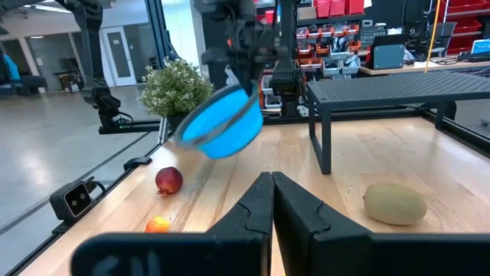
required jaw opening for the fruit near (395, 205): 5.0 centimeters
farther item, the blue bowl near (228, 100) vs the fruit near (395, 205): The blue bowl
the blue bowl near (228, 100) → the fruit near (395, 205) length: 37.3 centimeters
